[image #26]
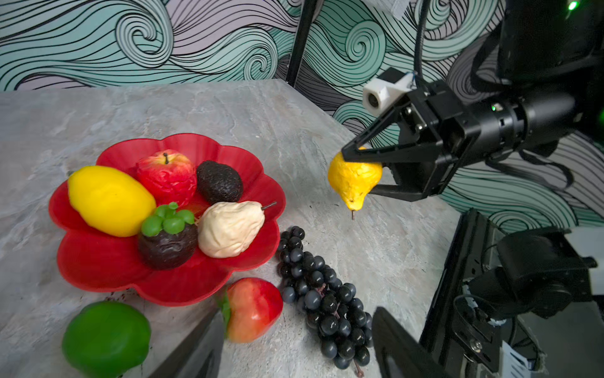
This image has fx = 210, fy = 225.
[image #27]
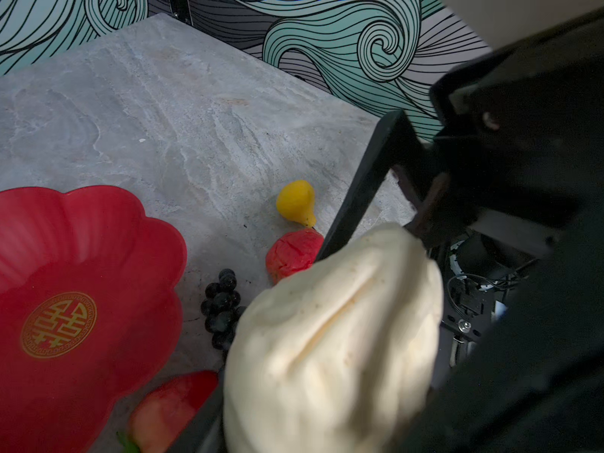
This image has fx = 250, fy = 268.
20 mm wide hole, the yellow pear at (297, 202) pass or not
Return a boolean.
false
